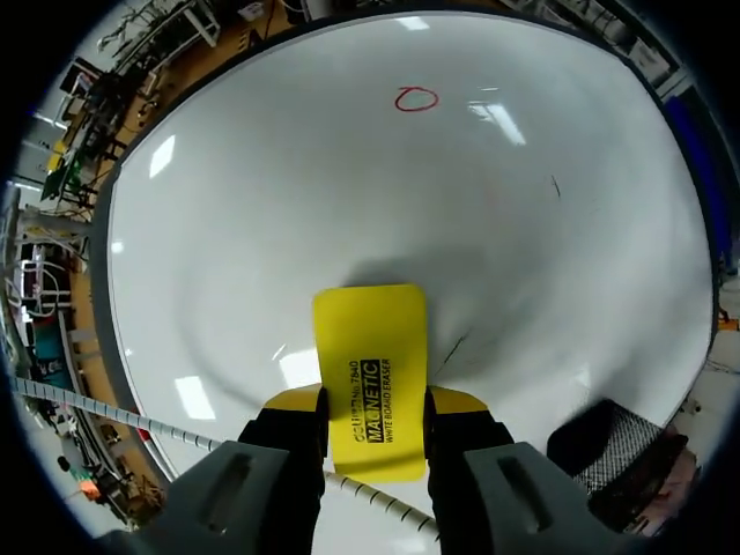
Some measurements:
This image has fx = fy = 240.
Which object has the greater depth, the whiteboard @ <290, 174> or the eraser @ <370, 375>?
whiteboard
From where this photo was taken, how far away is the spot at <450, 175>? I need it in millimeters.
128
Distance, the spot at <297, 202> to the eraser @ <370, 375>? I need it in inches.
4.2
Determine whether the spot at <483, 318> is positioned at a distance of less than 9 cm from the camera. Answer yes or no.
no
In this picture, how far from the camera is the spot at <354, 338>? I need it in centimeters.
9.6
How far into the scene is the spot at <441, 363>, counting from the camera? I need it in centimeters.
12.7
